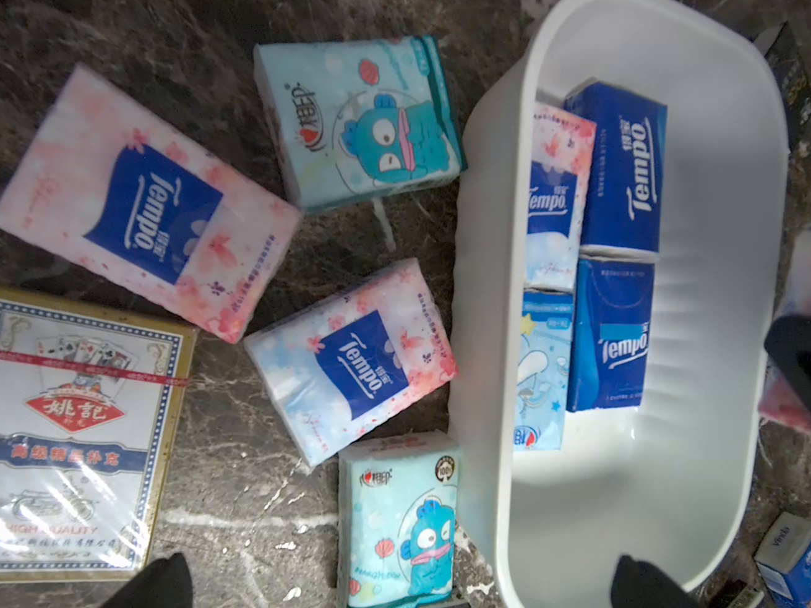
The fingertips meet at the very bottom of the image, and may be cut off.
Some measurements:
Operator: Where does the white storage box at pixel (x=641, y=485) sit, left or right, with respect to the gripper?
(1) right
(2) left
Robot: (1)
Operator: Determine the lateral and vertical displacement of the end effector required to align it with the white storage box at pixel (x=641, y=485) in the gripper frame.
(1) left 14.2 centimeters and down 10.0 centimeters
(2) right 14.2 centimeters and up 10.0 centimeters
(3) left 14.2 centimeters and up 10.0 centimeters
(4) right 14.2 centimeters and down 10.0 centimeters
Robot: (4)
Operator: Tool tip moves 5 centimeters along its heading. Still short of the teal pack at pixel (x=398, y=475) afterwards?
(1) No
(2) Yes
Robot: (2)
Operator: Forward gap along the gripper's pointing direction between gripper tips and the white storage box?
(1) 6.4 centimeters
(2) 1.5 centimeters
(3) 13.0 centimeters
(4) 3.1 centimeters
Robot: (3)
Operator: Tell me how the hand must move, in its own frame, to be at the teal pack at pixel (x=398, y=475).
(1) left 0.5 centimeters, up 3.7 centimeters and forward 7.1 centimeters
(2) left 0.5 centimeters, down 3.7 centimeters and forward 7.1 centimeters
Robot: (2)
